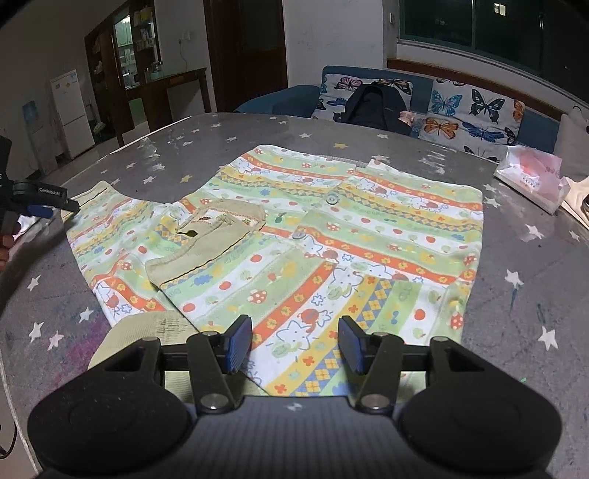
What distance is point 117,189 from the camera at? Roughly is fine. Tell me briefly. -> The depth of point 117,189 is 0.4 m.
Point 271,85 is how far from the camera? Roughly is fine. Tell me briefly. -> From the lens, point 271,85 is about 2.1 m away.
Estimate depth: point 114,137. Roughly is fine. Tell me briefly. -> By my estimate, point 114,137 is 3.3 m from the camera.
I'd like the distance from the camera to point 218,62. Roughly is fine. Tell me briefly. -> The photo places point 218,62 at a depth of 2.1 m.
